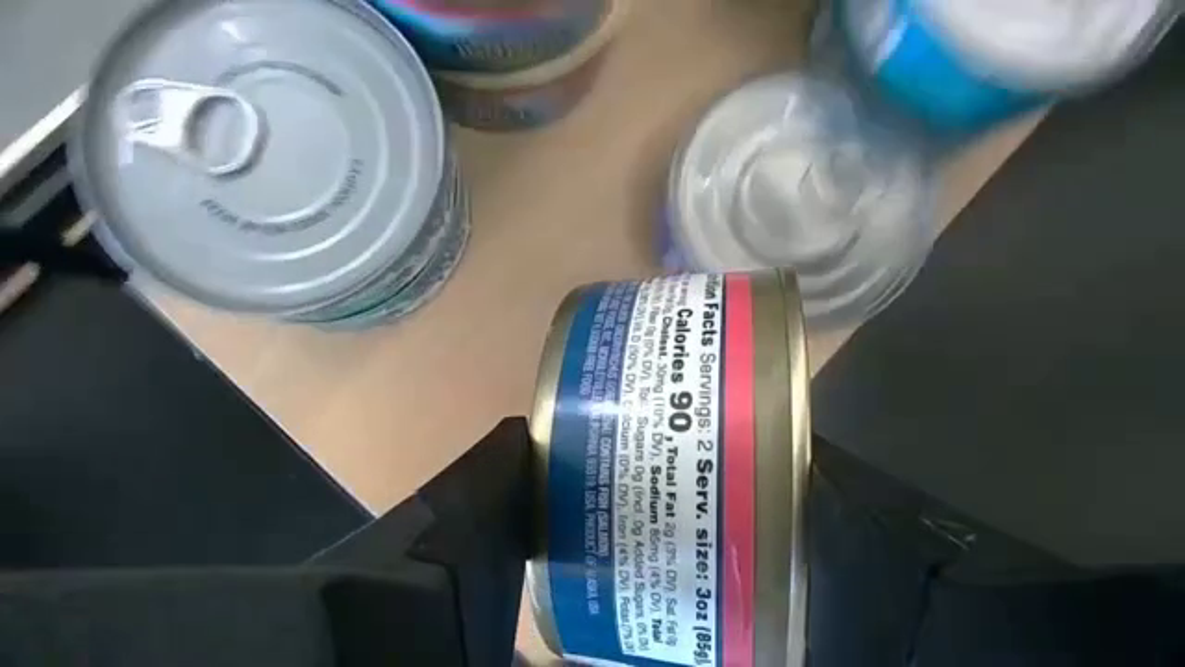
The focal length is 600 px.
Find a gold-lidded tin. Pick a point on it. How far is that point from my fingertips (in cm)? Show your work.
Where the fingertips would meet: pixel (653, 444), depth ≈ 11.0 cm
Gold-lidded tin: pixel (673, 390), depth ≈ 8.8 cm
Ahead = object depth − fingertip depth = 8.8 − 11.0 = -2.2 cm
Right of the fingertips ≈ 0.1 cm
Down from the fingertips ≈ -1.2 cm
Straight-line distance = √(ahead² + right² + down²) = √((-2.2)² + 0.1² + (-1.2)²) = 2.5 cm
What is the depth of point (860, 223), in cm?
18.1
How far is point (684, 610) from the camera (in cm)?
8.7
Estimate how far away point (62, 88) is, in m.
0.237
